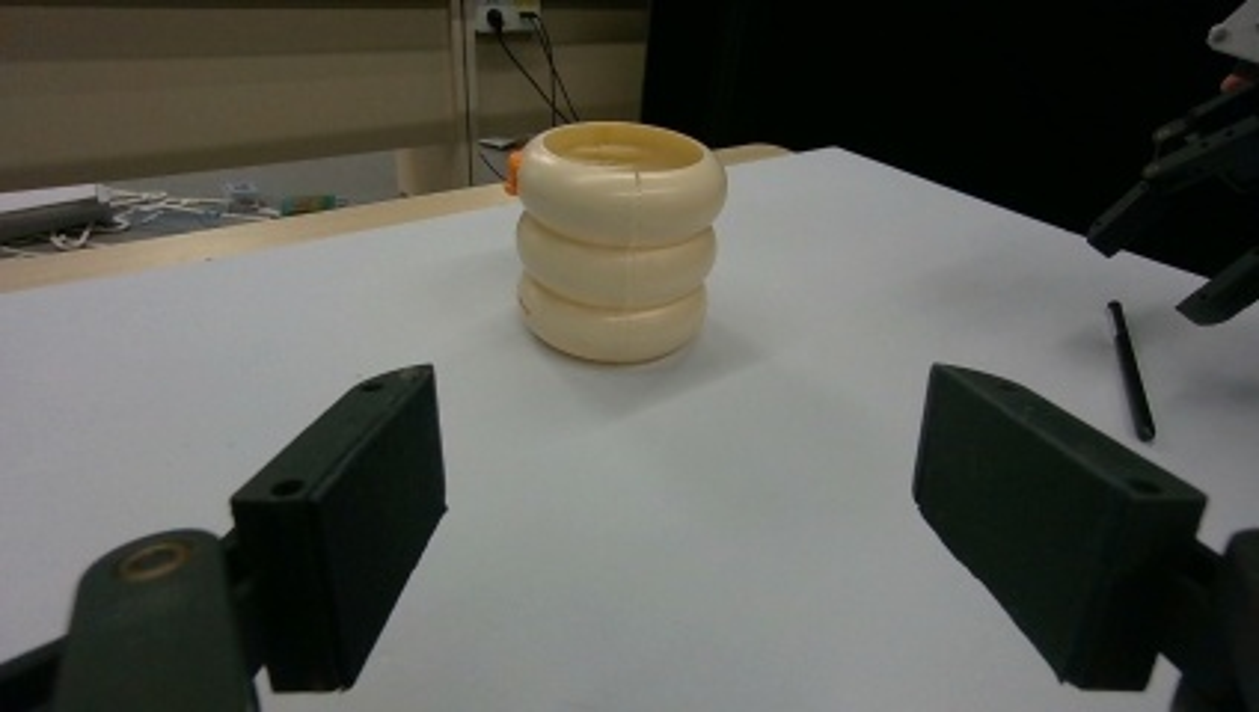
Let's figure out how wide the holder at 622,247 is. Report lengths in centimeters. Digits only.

9.6

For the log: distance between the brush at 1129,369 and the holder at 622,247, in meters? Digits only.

0.298

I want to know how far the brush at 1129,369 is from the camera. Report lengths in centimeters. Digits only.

35.9

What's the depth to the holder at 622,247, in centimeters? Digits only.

29.1

